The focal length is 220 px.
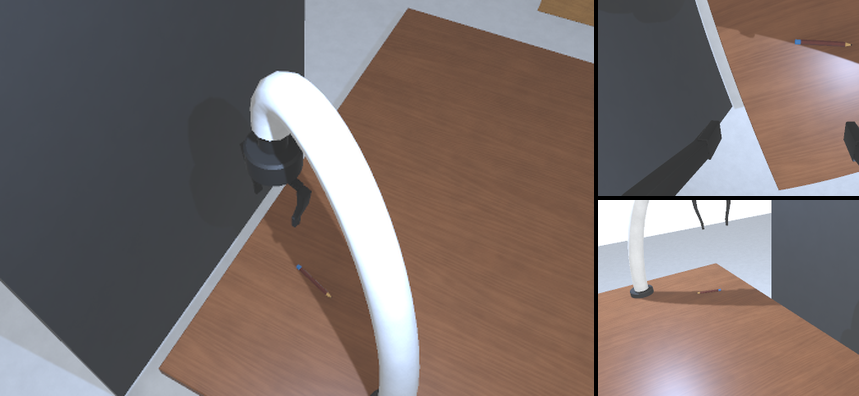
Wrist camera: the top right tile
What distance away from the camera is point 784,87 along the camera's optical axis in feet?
1.186

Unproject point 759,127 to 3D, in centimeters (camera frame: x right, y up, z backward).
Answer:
(5.7, -5.4, -39.9)

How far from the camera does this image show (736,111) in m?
1.280

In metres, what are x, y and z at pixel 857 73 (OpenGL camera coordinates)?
(0.213, 0.040, -0.316)

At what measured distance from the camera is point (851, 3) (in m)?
0.283

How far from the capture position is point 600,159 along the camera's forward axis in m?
0.440

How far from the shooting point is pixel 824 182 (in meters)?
1.278

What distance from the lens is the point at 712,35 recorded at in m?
1.173

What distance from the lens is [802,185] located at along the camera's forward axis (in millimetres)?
418

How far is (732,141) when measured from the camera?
4.460ft

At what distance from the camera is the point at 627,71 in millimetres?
599

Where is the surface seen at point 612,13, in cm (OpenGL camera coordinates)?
(-36.2, 24.1, -56.7)
